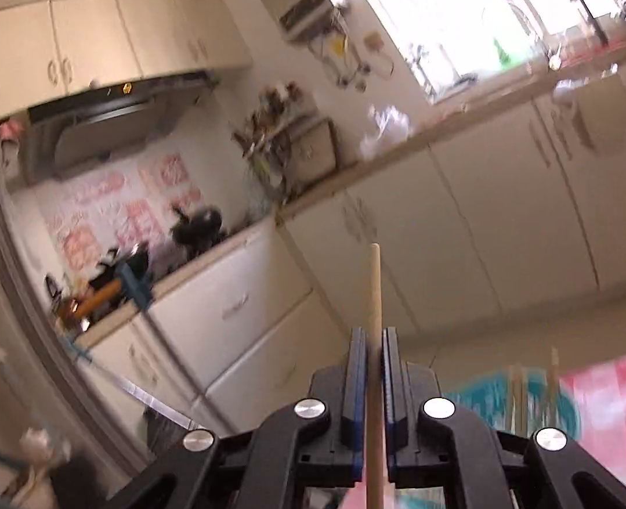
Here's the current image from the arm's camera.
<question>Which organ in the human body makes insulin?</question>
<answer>The pancreas</answer>
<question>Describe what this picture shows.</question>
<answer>A black gripper holds a thin wooden stick upright in a tilted view of a kitchen with pale cabinets, a range hood and a bright window.</answer>
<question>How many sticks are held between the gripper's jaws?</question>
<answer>One</answer>
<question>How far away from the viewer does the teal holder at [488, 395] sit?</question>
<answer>Maybe 0.243 metres.</answer>
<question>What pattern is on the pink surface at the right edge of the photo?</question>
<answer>Pink and white checks</answer>
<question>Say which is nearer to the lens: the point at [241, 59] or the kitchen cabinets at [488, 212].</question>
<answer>The kitchen cabinets at [488, 212] is closest.</answer>
